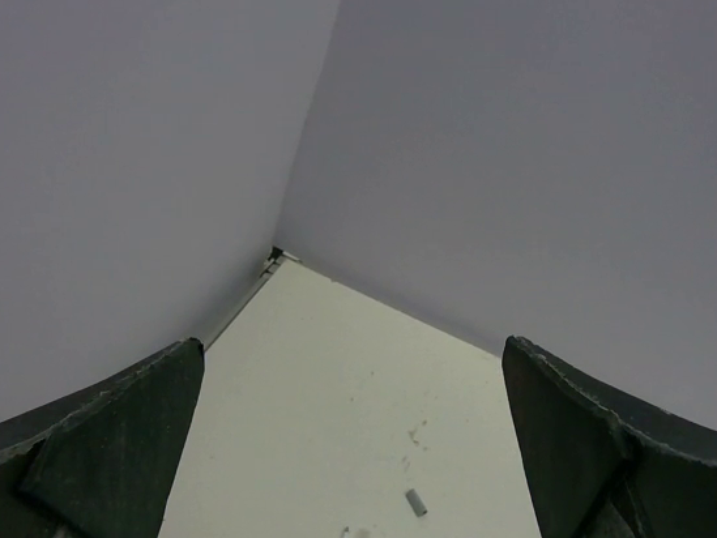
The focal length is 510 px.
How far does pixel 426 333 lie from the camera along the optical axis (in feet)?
2.79

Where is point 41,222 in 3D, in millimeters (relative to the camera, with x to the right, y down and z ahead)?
(-212, -31, 350)

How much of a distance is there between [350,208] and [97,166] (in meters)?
0.48

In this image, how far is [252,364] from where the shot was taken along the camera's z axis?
2.276 ft

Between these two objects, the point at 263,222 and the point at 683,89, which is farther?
the point at 263,222

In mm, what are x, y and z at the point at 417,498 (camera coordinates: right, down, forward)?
(71, 274, 606)

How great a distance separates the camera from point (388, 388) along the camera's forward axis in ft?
2.40

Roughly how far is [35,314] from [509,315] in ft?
2.17

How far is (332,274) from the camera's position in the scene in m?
0.90

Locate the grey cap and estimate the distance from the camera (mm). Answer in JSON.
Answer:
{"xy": [415, 503], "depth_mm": 600}

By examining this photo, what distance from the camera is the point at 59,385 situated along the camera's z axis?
46.6cm

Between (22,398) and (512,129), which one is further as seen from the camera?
(512,129)

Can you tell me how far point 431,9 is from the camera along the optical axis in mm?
637

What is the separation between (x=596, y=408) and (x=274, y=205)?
76.0 centimetres

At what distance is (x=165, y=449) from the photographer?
124 millimetres

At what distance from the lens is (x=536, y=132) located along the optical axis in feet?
2.21

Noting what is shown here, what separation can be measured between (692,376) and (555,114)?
0.49m

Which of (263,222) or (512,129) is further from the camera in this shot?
(263,222)
